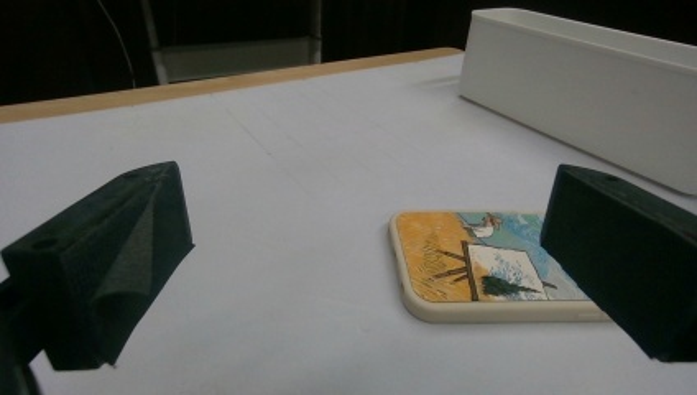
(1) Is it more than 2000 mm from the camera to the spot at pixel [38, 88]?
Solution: no
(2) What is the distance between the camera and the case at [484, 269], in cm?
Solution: 20.2 cm
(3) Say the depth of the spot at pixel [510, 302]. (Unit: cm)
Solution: 18.5 cm
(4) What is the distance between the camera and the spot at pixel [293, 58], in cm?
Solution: 189.7 cm
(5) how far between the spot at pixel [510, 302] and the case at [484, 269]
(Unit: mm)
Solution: 23 mm
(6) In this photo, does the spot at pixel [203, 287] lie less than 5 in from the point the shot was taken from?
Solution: no
